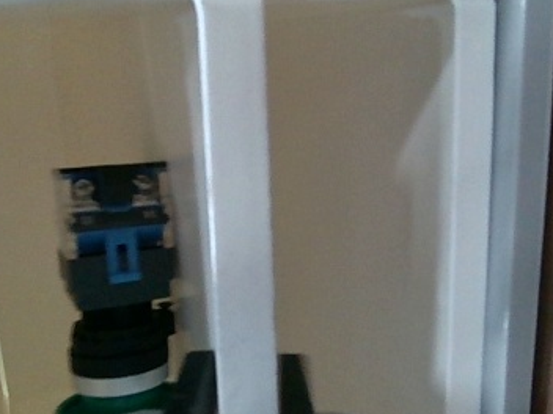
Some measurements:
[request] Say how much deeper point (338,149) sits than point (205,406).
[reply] 6.6 centimeters
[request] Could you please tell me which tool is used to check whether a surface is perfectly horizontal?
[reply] A spirit level
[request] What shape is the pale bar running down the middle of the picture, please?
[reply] It is a long, straight, narrow strip.
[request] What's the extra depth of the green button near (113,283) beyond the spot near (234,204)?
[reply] 6.2 centimeters
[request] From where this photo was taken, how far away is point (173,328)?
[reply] 18.9 centimeters
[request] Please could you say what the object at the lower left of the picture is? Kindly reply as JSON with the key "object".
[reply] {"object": "black electrical switch part with a blue piece and a green end"}
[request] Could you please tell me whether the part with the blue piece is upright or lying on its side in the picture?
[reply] Upright
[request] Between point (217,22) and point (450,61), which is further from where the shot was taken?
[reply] point (450,61)
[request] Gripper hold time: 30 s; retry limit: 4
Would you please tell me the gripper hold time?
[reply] The gripper hold time is 30 s.
